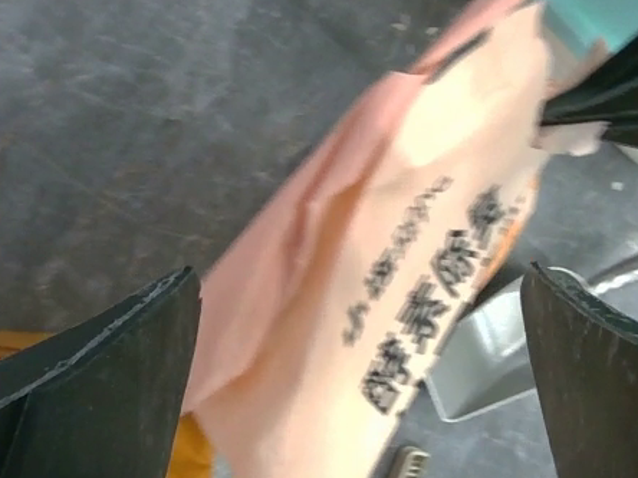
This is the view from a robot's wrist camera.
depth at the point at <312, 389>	0.189 metres
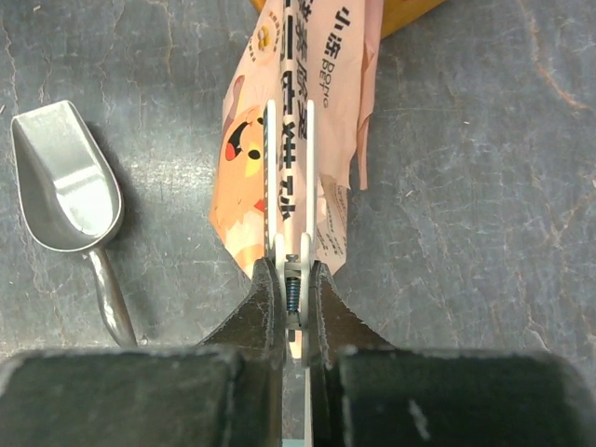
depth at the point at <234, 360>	0.038 metres
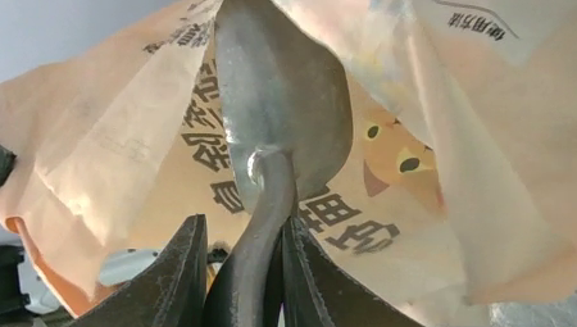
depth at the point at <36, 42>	0.746 metres
